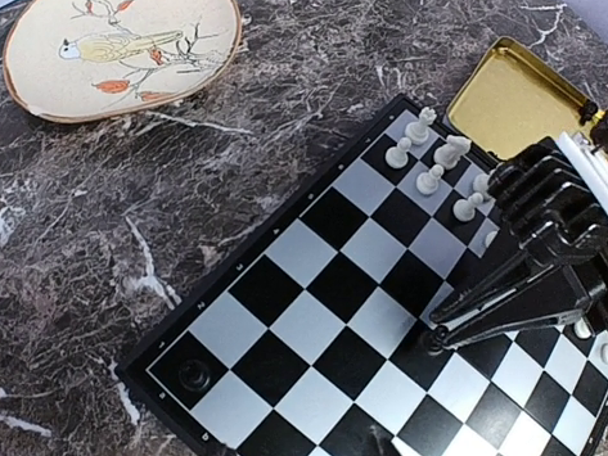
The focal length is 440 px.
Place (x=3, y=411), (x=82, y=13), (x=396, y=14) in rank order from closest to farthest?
(x=3, y=411) → (x=82, y=13) → (x=396, y=14)

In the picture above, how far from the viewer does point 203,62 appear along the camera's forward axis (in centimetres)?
31.3

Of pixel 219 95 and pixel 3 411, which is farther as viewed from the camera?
pixel 219 95

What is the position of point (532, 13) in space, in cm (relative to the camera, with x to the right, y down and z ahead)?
(28.8, -26.7, 45.8)

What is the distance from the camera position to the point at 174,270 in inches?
10.32

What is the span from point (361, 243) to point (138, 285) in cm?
14.0

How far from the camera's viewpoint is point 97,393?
0.223 m

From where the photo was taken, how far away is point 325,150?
1.034 ft

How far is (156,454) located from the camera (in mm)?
216

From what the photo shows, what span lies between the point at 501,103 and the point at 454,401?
0.271 m

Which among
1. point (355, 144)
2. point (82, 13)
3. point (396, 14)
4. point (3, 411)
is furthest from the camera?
point (396, 14)

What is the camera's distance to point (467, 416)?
0.236m

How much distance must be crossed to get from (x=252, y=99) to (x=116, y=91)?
0.340 feet

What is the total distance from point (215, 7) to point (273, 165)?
6.15 inches

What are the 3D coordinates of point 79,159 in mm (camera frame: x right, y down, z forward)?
(-158, -48, 281)

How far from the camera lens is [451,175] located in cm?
30.5

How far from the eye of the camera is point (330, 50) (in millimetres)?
360

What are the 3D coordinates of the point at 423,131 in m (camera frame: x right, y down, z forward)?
(0.087, -0.069, 0.307)

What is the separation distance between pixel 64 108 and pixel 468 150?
0.299 meters

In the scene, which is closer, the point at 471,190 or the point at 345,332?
the point at 345,332

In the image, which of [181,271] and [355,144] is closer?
[181,271]

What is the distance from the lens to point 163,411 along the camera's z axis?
0.212 meters

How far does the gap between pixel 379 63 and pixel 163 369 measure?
29.8cm
